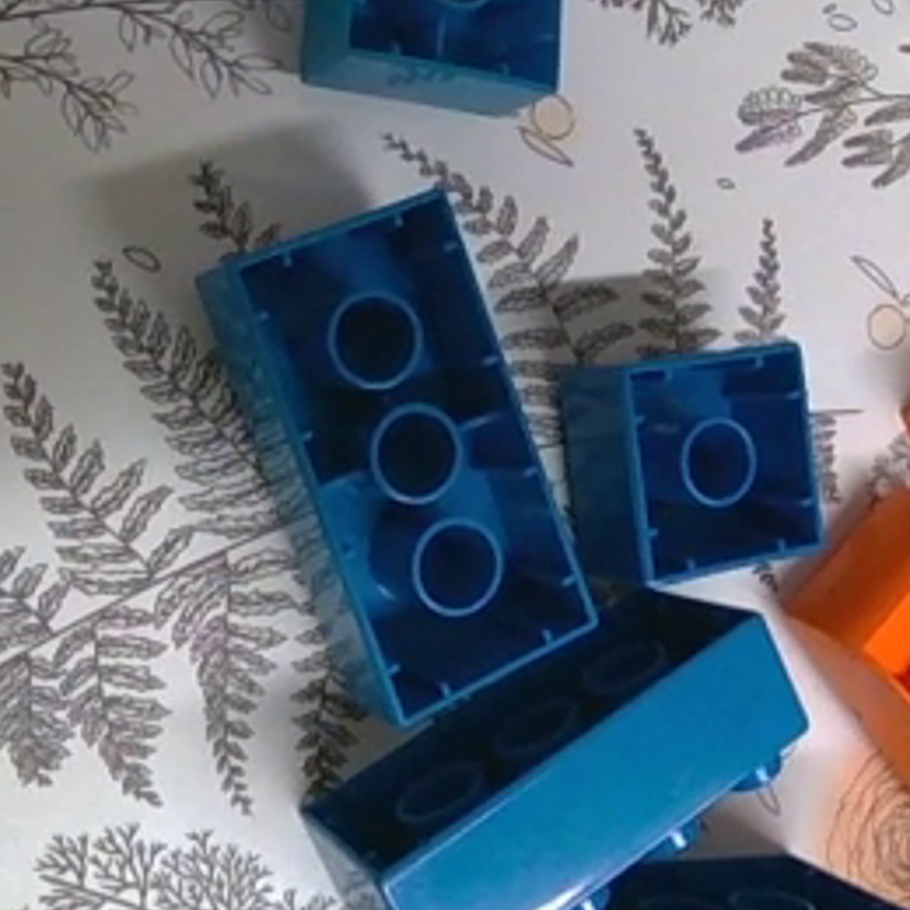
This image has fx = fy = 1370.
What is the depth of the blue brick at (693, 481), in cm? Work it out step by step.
Physical span ≈ 3.1 cm
Opposite edges: (677, 359), (705, 571)
Apparent span = sqrt((705 - 677)^2 + (571 - 359)^2) = 214 px
Depth = focal length * physical span / apparent span = 1370 * 3.1 / 214 = 19.8 cm
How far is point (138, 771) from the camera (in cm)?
18.2
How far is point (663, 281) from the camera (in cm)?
22.1
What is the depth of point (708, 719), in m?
0.183
